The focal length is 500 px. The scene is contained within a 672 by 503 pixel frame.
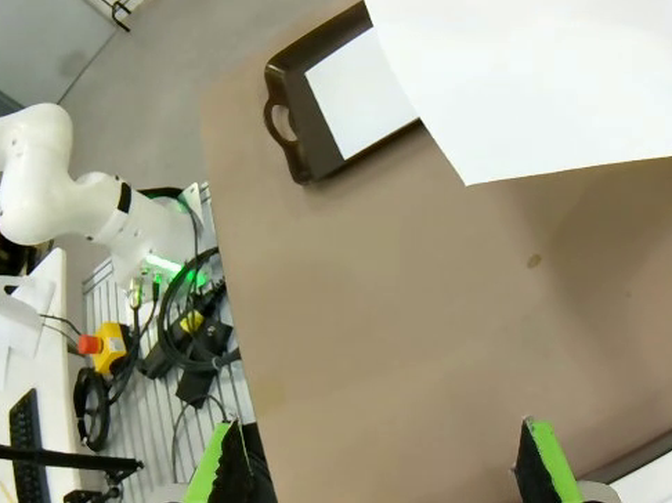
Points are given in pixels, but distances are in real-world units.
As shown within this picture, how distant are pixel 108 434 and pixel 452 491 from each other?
753 mm

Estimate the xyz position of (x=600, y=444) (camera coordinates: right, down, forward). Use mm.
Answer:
(228, 167, 368)

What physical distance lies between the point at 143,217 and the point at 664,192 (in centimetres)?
78.0

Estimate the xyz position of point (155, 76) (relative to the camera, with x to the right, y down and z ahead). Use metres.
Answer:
(-1.148, -1.105, 2.889)

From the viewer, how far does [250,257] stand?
25.82 inches

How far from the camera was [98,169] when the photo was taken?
284.2cm

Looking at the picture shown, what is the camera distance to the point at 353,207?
60.0 centimetres

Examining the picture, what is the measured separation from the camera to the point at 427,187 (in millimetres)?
558

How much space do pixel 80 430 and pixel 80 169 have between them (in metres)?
2.56

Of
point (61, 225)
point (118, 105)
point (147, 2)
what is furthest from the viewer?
point (147, 2)

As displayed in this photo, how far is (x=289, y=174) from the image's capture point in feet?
2.22

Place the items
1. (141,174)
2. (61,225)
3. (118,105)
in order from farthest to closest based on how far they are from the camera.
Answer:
(118,105), (141,174), (61,225)

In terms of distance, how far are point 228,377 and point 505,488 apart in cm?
50.3

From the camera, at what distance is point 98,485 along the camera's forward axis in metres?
0.85

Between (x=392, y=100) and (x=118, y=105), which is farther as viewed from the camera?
(x=118, y=105)

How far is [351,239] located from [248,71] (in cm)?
42.7

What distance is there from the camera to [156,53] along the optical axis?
303.0cm

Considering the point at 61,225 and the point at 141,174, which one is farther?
the point at 141,174

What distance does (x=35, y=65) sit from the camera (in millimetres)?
3595

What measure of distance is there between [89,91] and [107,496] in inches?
139.94

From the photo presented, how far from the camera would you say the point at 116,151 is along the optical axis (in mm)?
2785

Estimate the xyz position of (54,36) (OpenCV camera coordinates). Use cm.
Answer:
(-240.8, -183.4, 349.4)
